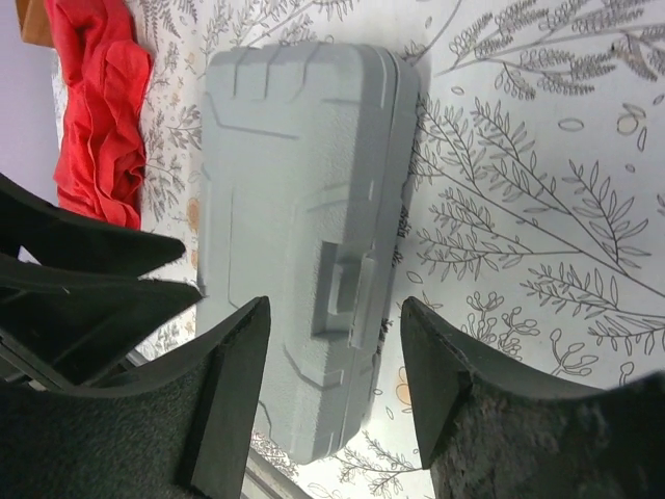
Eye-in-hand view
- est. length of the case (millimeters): 185
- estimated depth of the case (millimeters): 160
